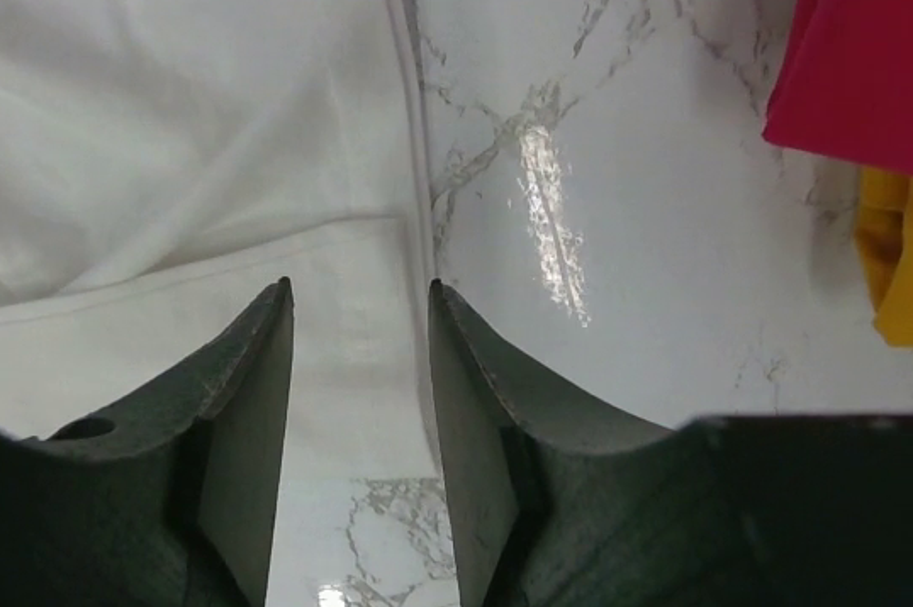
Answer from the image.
What distance lies between the thin wrinkled white cloth t-shirt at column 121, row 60 and the tips of the gripper in inches?
Answer: 4.6 inches
